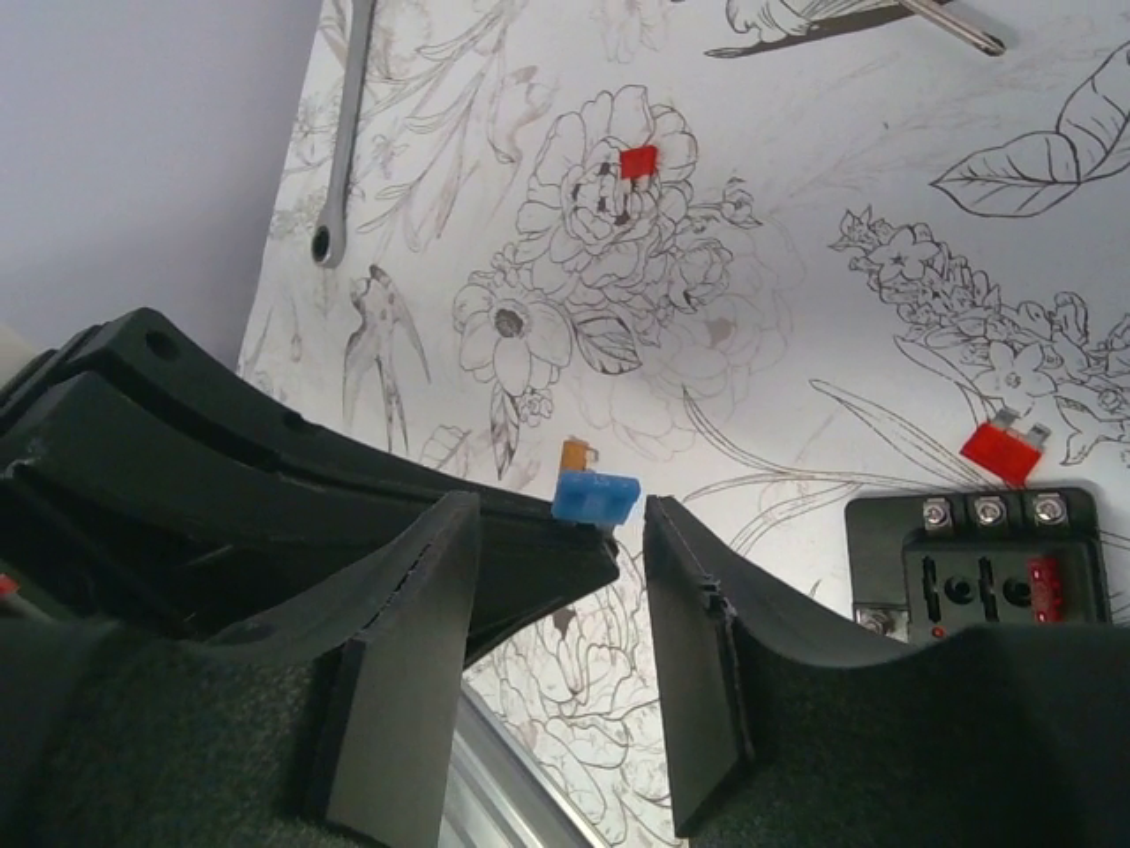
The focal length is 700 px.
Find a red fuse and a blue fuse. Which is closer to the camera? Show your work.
Red fuse: at (998, 449), depth ~ 21.0 cm
Blue fuse: at (587, 499), depth ~ 16.2 cm
Depths: 16.2 < 21.0
Closer to the camera: blue fuse
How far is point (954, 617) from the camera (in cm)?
20.0
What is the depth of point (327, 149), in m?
0.519
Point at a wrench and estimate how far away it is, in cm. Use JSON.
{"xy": [327, 248], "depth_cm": 50.0}
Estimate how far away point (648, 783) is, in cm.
29.4
